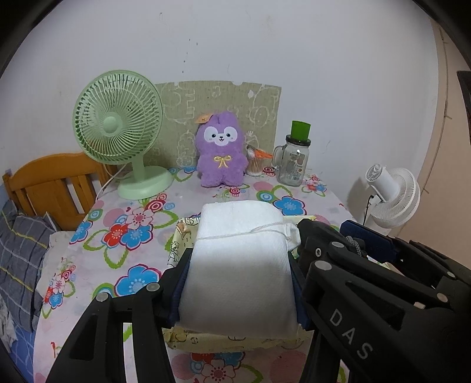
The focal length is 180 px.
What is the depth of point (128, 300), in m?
0.066
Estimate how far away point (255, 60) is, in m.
0.405
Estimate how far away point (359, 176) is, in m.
0.700
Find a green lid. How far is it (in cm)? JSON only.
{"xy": [300, 129], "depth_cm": 42.4}
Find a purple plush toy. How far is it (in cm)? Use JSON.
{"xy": [223, 162], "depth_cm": 45.2}
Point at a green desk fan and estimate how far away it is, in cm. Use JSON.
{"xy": [117, 120], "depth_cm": 26.0}
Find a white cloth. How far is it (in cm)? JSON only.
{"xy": [238, 290], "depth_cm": 8.3}
